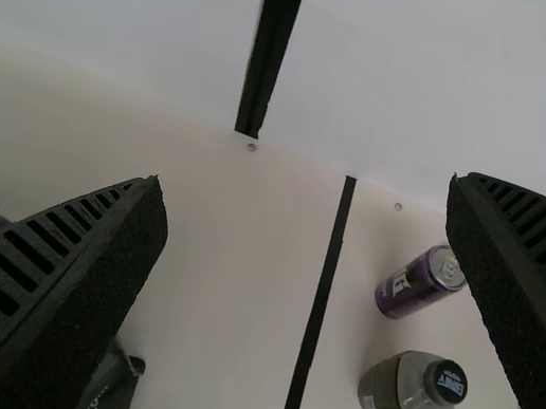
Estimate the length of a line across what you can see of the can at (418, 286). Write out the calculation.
Physical size ≈ 5.3 cm
Edge pixels: (407, 264), (428, 304)
Apparent size = √((428 - 407)² + (304 - 264)²) = 45 px
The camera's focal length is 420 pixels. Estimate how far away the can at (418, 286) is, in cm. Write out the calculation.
Distance from the camera = focal length × physical size / apparent size = 420 × 5.3 / 45 = 49.5 cm
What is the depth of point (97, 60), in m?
0.608
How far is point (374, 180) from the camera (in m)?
0.681
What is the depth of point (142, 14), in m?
0.521
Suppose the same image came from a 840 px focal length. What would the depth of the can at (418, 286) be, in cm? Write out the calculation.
Distance from the camera = focal length × physical size / apparent size = 840 × 5.3 / 45 = 98.9 cm
